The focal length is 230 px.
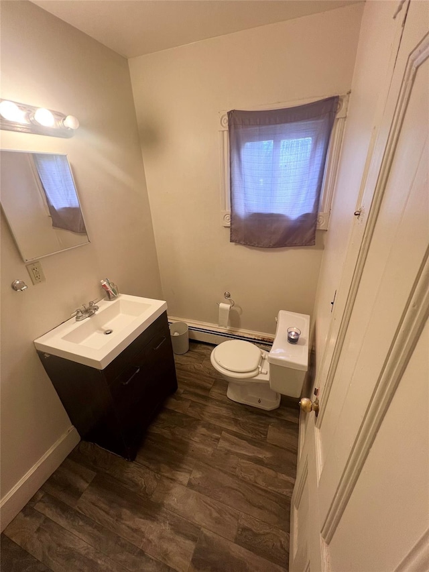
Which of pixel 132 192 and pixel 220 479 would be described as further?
pixel 132 192

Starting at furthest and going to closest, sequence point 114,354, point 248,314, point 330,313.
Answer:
point 248,314 > point 114,354 > point 330,313

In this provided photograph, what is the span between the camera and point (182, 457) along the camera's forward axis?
1.47m

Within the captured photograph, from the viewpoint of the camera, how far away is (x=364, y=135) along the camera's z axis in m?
0.79

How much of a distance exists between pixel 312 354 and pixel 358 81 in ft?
5.17

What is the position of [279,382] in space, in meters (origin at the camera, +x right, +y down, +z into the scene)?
(0.41, 0.60, 1.42)

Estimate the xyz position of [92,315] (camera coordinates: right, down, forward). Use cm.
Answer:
(-79, 19, 148)

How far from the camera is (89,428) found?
4.76ft

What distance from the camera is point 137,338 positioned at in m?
1.35

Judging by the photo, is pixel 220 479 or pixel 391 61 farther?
pixel 220 479

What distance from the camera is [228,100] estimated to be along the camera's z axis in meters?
1.55

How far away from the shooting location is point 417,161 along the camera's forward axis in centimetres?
29

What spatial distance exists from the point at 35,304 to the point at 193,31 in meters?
1.85

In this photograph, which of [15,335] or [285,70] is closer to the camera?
[15,335]

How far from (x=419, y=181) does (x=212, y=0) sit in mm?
1593

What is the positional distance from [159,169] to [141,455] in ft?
6.99

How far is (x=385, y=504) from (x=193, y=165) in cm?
199

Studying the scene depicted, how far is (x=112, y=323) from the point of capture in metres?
1.58

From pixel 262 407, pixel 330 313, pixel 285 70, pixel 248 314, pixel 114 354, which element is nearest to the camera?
pixel 330 313

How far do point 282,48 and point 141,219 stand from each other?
148 centimetres

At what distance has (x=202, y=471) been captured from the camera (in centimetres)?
140

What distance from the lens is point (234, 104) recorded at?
1.55 m

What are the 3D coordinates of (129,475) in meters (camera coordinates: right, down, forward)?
(-0.52, 1.15, 1.39)
